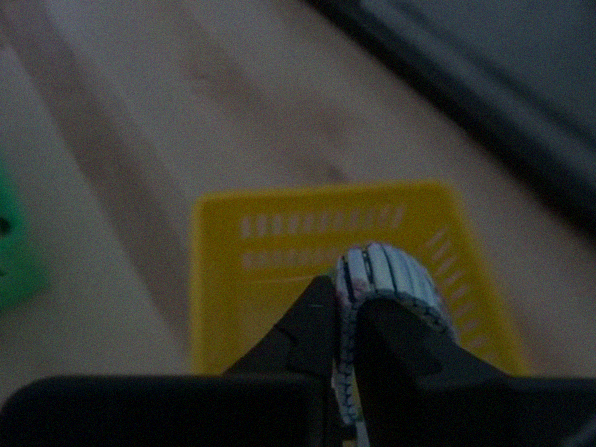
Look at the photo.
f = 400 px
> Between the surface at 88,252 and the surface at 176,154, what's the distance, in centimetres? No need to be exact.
Around 8 cm.
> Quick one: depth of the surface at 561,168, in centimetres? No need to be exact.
Somewhere near 25 cm.
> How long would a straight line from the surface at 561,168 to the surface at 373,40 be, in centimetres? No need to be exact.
Estimated: 17 cm.
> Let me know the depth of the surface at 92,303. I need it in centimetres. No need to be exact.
Close to 20 cm.
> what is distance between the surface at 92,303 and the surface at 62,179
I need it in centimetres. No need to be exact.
Estimated: 8 cm.
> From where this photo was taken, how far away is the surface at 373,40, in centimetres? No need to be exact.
Somewhere near 32 cm.
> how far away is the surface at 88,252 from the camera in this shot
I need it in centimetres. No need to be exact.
It's 21 cm away.
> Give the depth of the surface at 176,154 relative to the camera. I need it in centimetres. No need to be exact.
Estimated at 25 cm.
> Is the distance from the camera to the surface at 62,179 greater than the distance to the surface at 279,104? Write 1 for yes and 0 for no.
0
